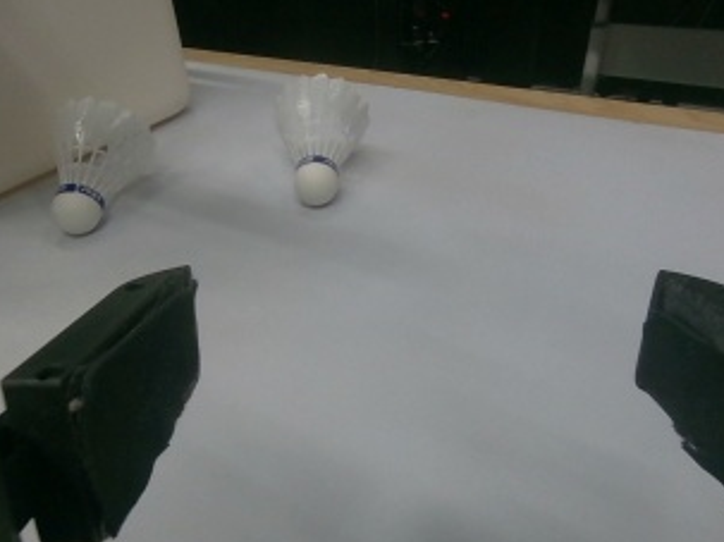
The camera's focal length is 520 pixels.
the bin near x=13, y=79-the point at x=94, y=333 closer to camera	The point at x=94, y=333.
the point at x=682, y=48 observed depth	1.496 m.
line length the bin near x=13, y=79 to the point at x=125, y=242	0.132 m.
lens-to-point at x=366, y=402 distance	0.199 m.
the point at x=27, y=82 distance to camera	0.324 m.
nearest to cam (the point at x=125, y=242|the point at x=476, y=509)	The point at x=476, y=509.
the point at x=366, y=402 ↔ the point at x=94, y=333 distance	0.144 m.
the point at x=309, y=266 observed depth	0.267 m.
